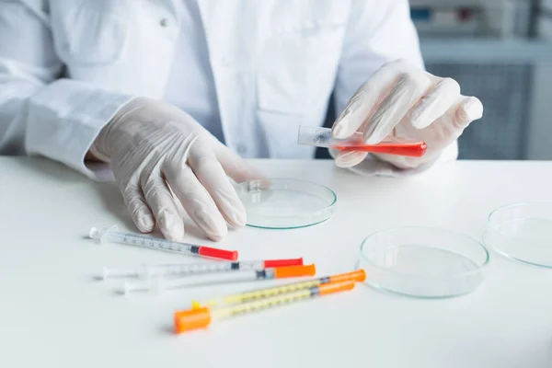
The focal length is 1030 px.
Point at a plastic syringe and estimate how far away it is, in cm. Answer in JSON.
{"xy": [194, 269], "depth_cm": 73.5}
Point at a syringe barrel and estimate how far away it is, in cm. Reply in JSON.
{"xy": [251, 306], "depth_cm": 68.9}
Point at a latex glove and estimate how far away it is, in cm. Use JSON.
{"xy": [175, 167], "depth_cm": 83.8}
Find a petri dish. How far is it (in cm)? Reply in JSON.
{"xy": [423, 262], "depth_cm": 74.7}
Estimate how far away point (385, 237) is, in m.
0.773
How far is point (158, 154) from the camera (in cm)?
86.1
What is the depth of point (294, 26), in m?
1.036
